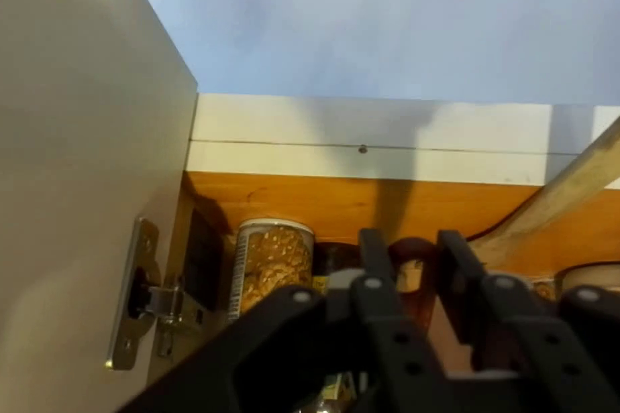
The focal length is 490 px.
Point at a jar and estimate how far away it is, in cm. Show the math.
Location: (275, 257)
Opposite edges: (233, 267), (311, 276)
Size in pixels = √((311 - 233)² + (276 - 267)²) = 79 px
Actual size ≈ 5.2 cm
Distance = focal length × actual size / size in pixels = 490 × 5.2 / 79 = 32.3 cm
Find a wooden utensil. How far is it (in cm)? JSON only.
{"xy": [605, 149], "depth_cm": 20.4}
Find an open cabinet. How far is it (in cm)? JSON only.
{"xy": [368, 214], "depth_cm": 30.8}
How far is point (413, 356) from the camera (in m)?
0.092
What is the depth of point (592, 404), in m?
0.077
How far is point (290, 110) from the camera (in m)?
0.267
